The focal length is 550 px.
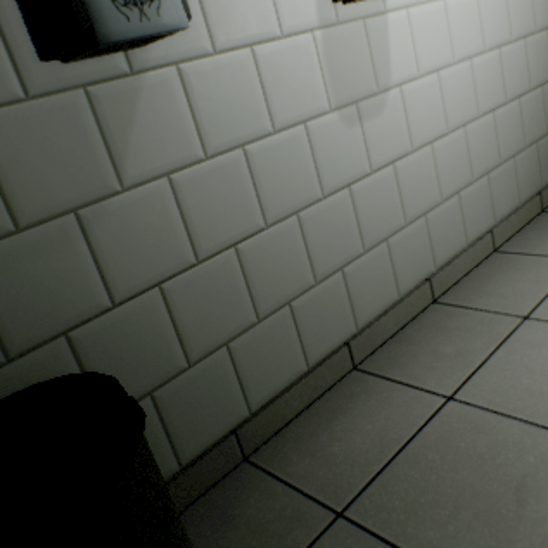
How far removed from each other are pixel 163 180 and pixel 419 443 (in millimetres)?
973

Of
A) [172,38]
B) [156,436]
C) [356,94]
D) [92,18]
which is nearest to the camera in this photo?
[92,18]

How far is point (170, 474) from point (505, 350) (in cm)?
110

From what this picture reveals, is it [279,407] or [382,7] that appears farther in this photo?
[382,7]

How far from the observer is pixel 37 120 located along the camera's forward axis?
3.96 feet

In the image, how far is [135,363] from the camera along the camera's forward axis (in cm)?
142

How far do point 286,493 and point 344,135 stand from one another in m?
1.10

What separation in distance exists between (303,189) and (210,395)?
672mm

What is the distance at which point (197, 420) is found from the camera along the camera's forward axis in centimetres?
156

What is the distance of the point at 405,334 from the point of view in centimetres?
203

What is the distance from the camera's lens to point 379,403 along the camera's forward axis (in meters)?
1.71

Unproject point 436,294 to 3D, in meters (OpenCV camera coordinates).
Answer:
(0.66, 0.08, 2.20)

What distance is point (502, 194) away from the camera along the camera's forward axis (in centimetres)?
249

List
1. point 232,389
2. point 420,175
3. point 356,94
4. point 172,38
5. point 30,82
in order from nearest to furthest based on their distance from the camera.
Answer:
point 30,82, point 172,38, point 232,389, point 356,94, point 420,175

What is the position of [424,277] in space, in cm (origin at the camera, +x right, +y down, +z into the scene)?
(60, 1, 217)

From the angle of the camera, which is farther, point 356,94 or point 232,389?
point 356,94

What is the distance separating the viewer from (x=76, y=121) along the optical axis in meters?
1.26

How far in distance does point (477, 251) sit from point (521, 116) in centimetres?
73

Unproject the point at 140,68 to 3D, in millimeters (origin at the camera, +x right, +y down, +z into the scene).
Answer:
(-317, -499, 1339)

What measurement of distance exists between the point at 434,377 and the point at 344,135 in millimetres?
836

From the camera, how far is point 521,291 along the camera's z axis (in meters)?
2.07

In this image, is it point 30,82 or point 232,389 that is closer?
point 30,82

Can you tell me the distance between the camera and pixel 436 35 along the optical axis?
6.75 feet
